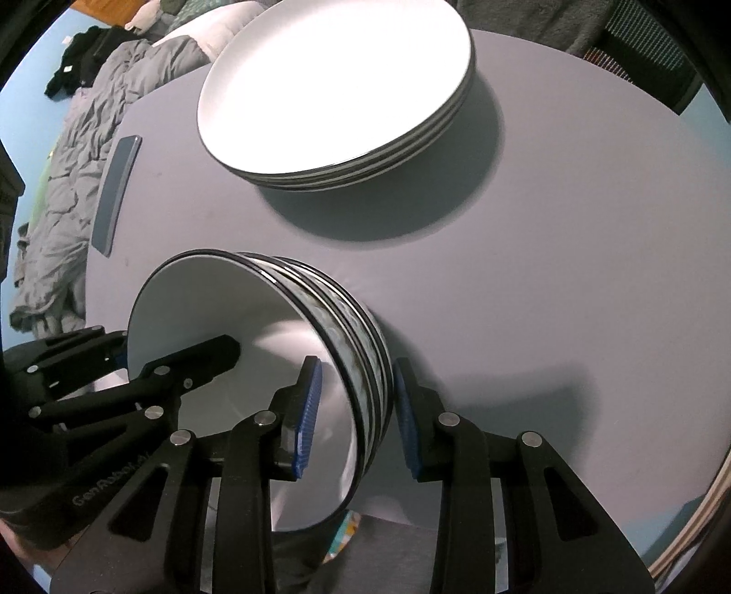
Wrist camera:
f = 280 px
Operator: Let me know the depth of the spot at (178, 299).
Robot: The camera is 11.2 cm from the spot at (178, 299).
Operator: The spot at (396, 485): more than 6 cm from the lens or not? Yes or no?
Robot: Yes.
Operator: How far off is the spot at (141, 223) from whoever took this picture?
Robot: Roughly 21.8 cm.
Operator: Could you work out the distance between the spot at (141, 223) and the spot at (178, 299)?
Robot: 18.8 cm
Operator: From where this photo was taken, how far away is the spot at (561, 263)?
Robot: Its depth is about 12.4 cm.
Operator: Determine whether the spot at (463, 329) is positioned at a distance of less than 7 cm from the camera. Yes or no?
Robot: No.
